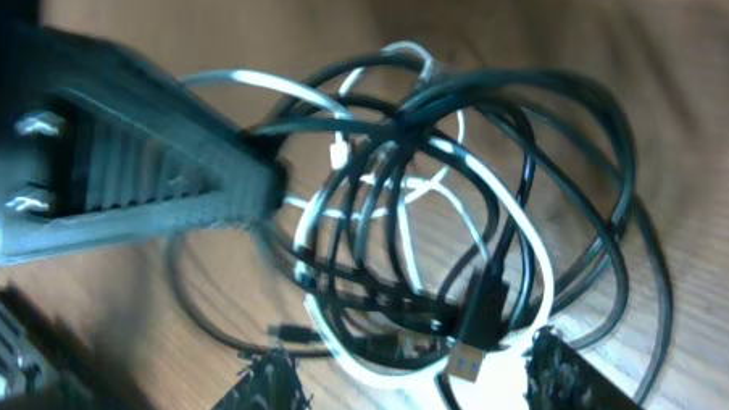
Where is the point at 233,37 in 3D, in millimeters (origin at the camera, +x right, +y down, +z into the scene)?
(-101, -129, 409)

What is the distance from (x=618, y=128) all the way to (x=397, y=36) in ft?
0.474

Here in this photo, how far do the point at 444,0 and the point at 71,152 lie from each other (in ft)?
0.744

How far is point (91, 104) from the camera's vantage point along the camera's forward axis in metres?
0.145

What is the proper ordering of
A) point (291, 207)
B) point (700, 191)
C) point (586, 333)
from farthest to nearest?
1. point (291, 207)
2. point (586, 333)
3. point (700, 191)

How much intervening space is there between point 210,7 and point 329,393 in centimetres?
31.0

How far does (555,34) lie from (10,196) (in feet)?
0.800

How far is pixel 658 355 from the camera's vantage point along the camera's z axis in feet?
0.756

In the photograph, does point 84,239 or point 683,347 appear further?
point 683,347

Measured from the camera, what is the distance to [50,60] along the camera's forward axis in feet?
0.463

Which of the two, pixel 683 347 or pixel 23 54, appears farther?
pixel 683 347

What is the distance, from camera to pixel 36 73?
14.1 centimetres

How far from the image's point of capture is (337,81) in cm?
34.7

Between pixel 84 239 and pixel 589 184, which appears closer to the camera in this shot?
pixel 84 239

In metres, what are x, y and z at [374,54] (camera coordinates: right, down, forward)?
(0.007, -0.096, 0.330)

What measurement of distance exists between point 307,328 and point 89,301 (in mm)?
266

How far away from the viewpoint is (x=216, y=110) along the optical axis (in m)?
0.414

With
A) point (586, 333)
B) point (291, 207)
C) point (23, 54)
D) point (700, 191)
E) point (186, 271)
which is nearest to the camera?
point (23, 54)

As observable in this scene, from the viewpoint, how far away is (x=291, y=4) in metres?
0.375

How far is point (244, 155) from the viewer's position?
149 mm

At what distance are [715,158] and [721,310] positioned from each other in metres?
0.067

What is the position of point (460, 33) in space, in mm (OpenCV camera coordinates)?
(56, -99, 296)

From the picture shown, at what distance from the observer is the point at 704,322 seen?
0.221 meters
